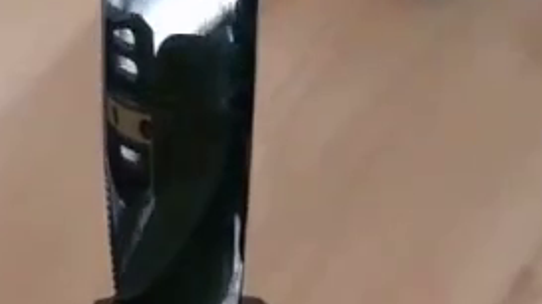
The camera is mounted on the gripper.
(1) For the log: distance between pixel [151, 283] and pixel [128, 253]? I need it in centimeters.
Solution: 0.5 cm
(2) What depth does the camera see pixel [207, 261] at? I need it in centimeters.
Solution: 9.0 cm
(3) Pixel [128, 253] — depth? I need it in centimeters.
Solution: 9.0 cm
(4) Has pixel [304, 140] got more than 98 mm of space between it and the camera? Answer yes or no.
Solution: Yes
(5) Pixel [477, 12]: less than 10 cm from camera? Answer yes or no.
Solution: No
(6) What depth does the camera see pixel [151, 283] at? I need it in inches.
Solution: 3.5 in
